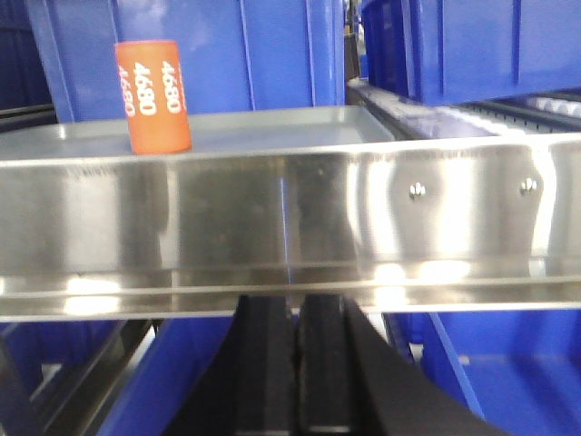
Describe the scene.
An orange cylinder with white markings stands on a grey surface edged by a shiny metal side rail. Blue panels or containers are behind and below the metal structure. A dark gripper is visible at the bottom of the photo.

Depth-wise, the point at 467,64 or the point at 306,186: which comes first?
point at 306,186

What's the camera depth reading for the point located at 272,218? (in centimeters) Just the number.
24.8

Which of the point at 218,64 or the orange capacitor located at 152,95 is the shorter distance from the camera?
orange capacitor located at 152,95

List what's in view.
Orange cylinder, metal conveyor-like structure, blue panels, dark gripper

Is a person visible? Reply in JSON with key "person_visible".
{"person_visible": false}

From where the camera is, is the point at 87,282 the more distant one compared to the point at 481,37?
Nope.

